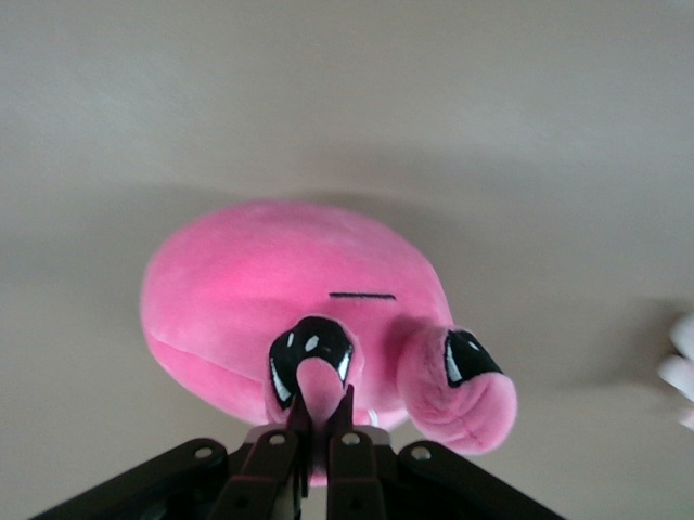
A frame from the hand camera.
Which is nearer to the camera, would you say: the toy seen at x=272, y=286 or the surface at x=589, y=453? Answer in a sentence.
Answer: Checking the toy seen at x=272, y=286 against the surface at x=589, y=453, the one with less depth is the toy seen at x=272, y=286.
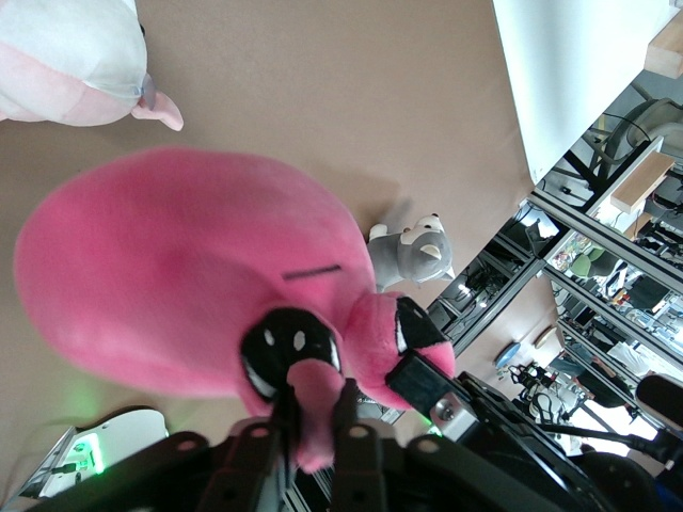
Which is nearer to the camera, would you say: the toy seen at x=183, y=268 or the surface at x=439, y=398? Answer in a sentence.
Answer: Checking the toy seen at x=183, y=268 against the surface at x=439, y=398, the one with less depth is the toy seen at x=183, y=268.
